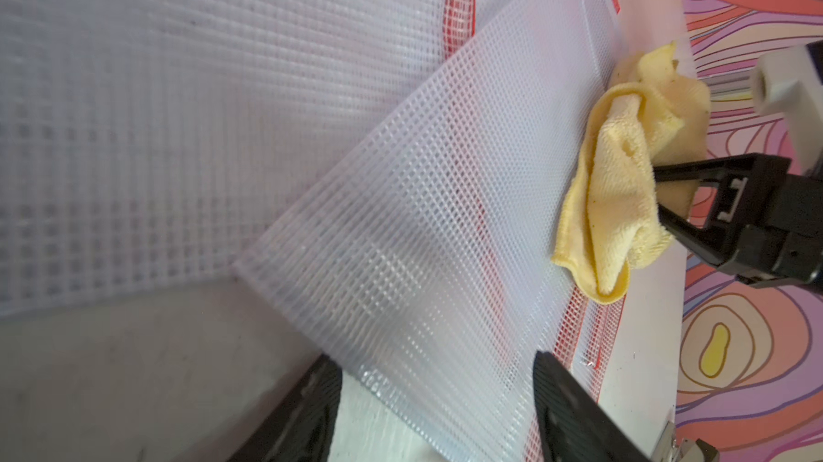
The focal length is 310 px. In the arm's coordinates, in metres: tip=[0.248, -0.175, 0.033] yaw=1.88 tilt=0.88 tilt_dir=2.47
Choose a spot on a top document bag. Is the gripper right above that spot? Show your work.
Top document bag: at (421, 220)
Where the gripper would land: (388, 344)
Error right in the picture ≈ 0.014 m
Error up in the picture ≈ 0.042 m
Picture right, in the arm's axes = (cos(yaw), sin(yaw)) = (cos(1.88), sin(1.88)) = (-0.304, 0.953)
Picture up, in the arm's axes = (-sin(yaw), cos(yaw)) = (-0.953, -0.304)
Move = error right × picture right + error up × picture up = 0.014 × (-0.304, 0.953) + 0.042 × (-0.953, -0.304) = (-0.044, 0.001) m
Target = tip + move = (0.248, -0.175) + (-0.044, 0.001) = (0.204, -0.174) m
Length of the move = √((-0.044)² + 0.001²) = 0.044 m
Lined up (within 0.02 m)? 0.044 ≥ 0.02, so no
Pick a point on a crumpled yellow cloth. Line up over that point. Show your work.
Crumpled yellow cloth: at (620, 193)
Where the gripper would land: (388, 344)
Error right in the picture ≈ 0.154 m
Error up in the picture ≈ 0.049 m
Picture right, in the arm's axes = (cos(yaw), sin(yaw)) = (cos(1.88), sin(1.88)) = (-0.304, 0.953)
Picture up, in the arm's axes = (-sin(yaw), cos(yaw)) = (-0.953, -0.304)
Move = error right × picture right + error up × picture up = 0.154 × (-0.304, 0.953) + 0.049 × (-0.953, -0.304) = (-0.094, 0.132) m
Target = tip + move = (0.248, -0.175) + (-0.094, 0.132) = (0.154, -0.043) m
Length of the move = √((-0.094)² + 0.132²) = 0.162 m
Lined up to begin with (within 0.02 m)? 0.162 ≥ 0.02, so no
